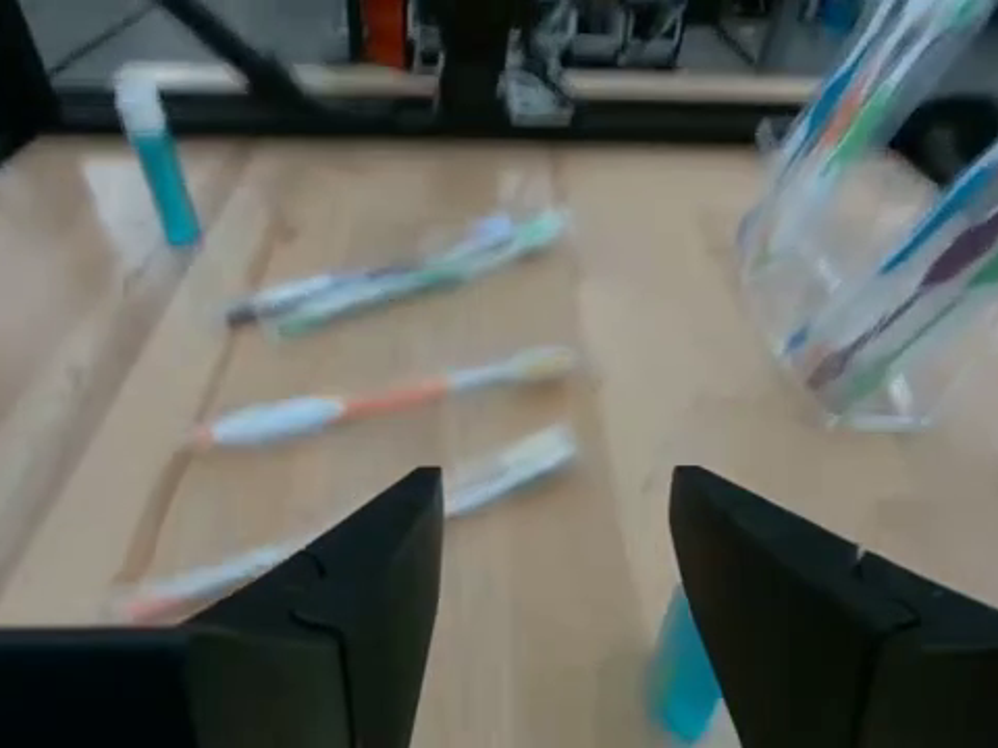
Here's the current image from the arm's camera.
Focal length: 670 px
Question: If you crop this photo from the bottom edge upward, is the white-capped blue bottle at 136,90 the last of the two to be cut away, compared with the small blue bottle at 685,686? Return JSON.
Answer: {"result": "yes"}

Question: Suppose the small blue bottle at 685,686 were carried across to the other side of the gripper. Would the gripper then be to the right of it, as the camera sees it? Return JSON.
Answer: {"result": "yes"}

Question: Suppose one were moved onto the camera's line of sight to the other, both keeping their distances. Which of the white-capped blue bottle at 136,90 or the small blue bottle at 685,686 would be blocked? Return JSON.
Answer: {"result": "the white-capped blue bottle"}

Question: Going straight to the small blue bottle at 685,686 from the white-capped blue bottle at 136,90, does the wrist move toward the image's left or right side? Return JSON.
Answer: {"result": "right"}

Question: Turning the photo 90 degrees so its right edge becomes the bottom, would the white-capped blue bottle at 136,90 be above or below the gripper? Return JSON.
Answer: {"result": "above"}

